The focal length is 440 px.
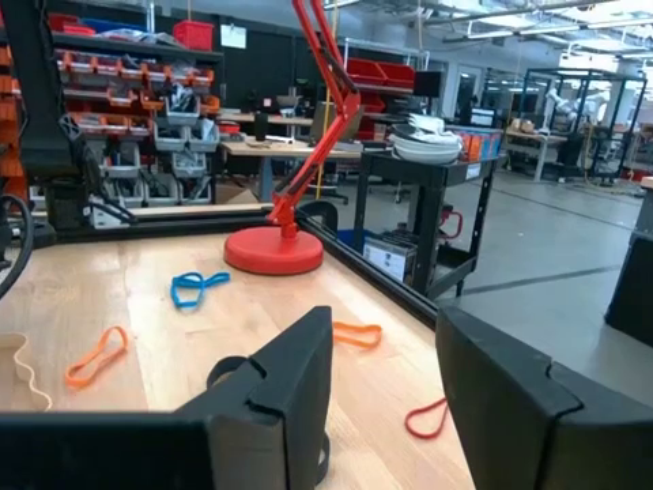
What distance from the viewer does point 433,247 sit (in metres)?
2.006

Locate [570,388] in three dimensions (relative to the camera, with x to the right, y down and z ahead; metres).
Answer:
(0.036, 0.021, 0.064)

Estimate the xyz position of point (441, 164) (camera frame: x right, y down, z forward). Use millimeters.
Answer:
(512, -360, 1947)

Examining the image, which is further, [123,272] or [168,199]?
[168,199]

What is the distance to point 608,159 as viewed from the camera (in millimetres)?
5573

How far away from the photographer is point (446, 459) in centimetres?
31.4

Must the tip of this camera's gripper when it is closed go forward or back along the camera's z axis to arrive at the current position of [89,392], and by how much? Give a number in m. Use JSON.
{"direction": "forward", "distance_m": 0.246}

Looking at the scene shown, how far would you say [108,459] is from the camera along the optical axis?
0.036m

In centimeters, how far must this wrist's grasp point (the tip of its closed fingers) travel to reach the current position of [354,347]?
35.0

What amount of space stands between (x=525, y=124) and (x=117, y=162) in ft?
17.217

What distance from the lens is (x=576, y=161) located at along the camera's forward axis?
5701mm

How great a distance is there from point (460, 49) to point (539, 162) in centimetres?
180.4

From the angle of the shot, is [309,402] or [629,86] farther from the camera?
[629,86]

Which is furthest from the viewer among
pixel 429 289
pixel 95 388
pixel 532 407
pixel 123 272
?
pixel 429 289

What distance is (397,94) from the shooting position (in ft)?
16.340

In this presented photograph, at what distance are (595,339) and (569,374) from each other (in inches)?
100.47

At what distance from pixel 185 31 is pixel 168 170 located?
0.653 meters

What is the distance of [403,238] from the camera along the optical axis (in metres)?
2.211

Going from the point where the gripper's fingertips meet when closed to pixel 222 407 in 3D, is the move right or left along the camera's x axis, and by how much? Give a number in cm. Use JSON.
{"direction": "left", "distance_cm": 2.8}

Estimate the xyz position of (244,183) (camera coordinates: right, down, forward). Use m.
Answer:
(-0.611, -0.461, 3.306)

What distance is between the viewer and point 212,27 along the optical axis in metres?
2.118

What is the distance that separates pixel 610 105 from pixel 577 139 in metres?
0.602

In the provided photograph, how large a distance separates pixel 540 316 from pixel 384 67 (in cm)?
347.3

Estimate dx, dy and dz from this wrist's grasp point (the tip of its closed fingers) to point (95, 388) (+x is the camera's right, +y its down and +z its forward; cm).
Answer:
(-20.1, 9.7, 25.1)

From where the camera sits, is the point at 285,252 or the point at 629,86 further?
the point at 629,86

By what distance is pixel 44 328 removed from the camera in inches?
17.19

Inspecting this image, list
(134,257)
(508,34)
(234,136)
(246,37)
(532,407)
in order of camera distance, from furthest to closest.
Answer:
1. (508,34)
2. (246,37)
3. (234,136)
4. (134,257)
5. (532,407)
